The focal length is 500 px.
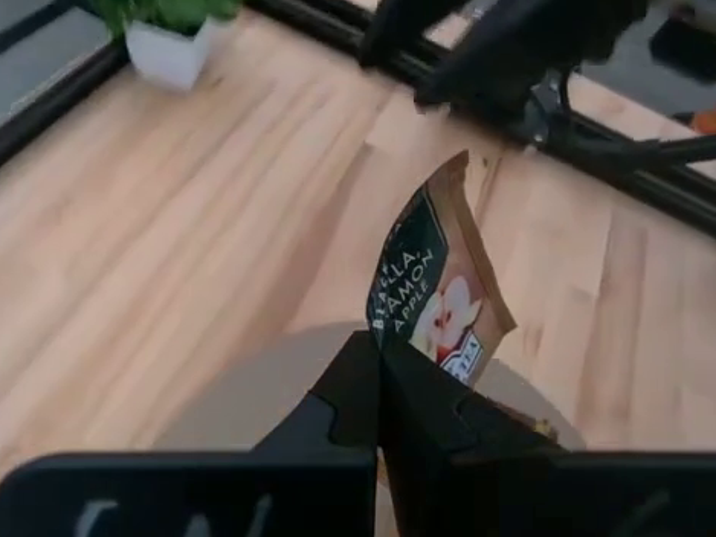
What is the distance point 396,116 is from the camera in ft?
1.80

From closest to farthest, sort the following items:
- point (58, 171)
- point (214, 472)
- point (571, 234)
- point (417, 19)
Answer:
point (214, 472) < point (417, 19) < point (58, 171) < point (571, 234)

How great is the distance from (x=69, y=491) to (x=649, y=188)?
2.146 ft

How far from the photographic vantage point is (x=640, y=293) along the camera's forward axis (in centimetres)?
50.9

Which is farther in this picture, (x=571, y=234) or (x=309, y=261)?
(x=571, y=234)

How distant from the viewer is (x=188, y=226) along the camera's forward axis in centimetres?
41.0

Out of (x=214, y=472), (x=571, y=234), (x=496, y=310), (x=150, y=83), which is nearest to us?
(x=214, y=472)

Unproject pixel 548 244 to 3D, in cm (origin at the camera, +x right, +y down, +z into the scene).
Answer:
(19.2, -2.4, 51.0)

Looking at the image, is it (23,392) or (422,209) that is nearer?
(422,209)

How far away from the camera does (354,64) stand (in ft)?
1.88

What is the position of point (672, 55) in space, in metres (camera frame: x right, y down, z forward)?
(0.117, -0.079, 0.189)

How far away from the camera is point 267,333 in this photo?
0.38 meters

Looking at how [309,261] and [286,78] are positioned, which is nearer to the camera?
[309,261]

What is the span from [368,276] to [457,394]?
358 mm

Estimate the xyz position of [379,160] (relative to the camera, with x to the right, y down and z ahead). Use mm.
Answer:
(21, -110, 507)

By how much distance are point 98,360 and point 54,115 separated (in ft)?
0.78

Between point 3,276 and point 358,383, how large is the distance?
0.38 meters

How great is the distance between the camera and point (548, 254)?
50.2 cm

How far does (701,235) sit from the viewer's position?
0.58 metres

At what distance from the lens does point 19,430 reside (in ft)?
0.99

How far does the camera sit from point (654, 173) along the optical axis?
584 millimetres

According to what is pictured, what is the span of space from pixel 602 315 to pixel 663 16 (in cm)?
34.3

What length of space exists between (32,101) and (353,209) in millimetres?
300
